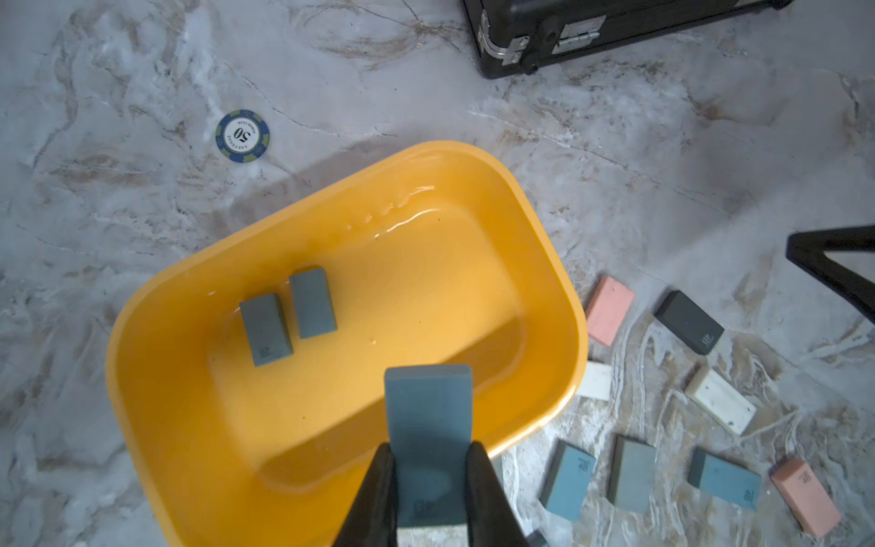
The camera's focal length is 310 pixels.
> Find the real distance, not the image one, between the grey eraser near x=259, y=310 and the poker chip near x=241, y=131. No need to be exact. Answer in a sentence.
A straight line from the grey eraser near x=259, y=310 to the poker chip near x=241, y=131 would be 0.13 metres long.
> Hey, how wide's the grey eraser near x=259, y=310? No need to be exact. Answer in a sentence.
The real-world width of the grey eraser near x=259, y=310 is close to 0.03 metres.
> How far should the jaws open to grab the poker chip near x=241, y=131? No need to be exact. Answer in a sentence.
Measured across, the poker chip near x=241, y=131 comes to 0.04 metres.
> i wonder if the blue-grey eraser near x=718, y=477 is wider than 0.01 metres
yes
